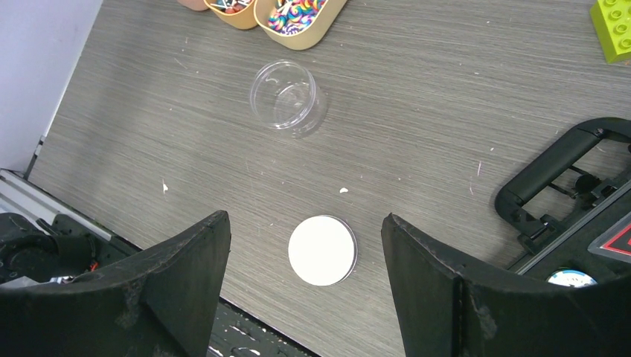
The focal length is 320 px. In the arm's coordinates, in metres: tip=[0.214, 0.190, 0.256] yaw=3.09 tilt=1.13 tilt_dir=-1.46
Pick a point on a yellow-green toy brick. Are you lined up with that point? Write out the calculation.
Yellow-green toy brick: at (614, 30)
Going straight down, the gripper lands at: (378, 242)
Offset right in the picture ≈ 0.243 m
Offset up in the picture ≈ 0.198 m
Picture right, in the arm's axes = (cos(yaw), sin(yaw)) = (cos(3.09), sin(3.09)) = (-0.999, 0.052)
Picture up, in the arm's axes = (-sin(yaw), cos(yaw)) = (-0.052, -0.999)
Move = offset right × picture right + offset up × picture up = 0.243 × (-0.999, 0.052) + 0.198 × (-0.052, -0.999) = (-0.253, -0.185) m
Goal = tip + move = (0.214, 0.190) + (-0.253, -0.185) = (-0.039, 0.005) m
Length of the move = √((-0.253)² + (-0.185)²) = 0.313 m
Lined up (within 0.02 m)? 0.313 ≥ 0.02, so no
